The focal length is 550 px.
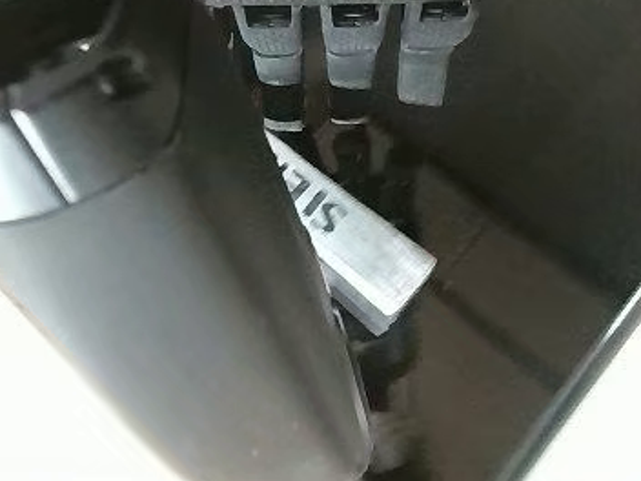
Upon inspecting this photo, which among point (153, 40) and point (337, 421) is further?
point (337, 421)

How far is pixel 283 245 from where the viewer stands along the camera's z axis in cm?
7.4

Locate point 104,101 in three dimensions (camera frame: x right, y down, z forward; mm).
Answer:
(-21, -13, 52)

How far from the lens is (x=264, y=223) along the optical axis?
70mm

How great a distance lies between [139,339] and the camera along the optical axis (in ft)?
0.217

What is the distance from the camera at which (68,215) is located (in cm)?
5.6

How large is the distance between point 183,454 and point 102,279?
0.116 ft

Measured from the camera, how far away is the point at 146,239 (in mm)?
60

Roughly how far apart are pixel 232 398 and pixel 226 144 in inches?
1.38

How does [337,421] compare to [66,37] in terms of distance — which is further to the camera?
[337,421]

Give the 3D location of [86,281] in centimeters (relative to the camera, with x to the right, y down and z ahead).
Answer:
(-2.6, 0.5, 6.1)

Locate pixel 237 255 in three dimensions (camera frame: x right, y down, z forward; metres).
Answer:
(-0.010, 0.002, 0.067)

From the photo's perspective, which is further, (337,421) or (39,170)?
(337,421)

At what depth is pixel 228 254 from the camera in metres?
0.065

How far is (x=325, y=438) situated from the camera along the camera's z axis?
9.0cm

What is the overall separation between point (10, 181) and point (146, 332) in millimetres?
23

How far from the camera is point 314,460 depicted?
0.091 meters

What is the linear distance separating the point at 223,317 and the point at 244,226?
1.2 centimetres

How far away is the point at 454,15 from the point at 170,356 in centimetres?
9.3

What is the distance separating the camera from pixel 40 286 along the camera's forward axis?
0.062 metres
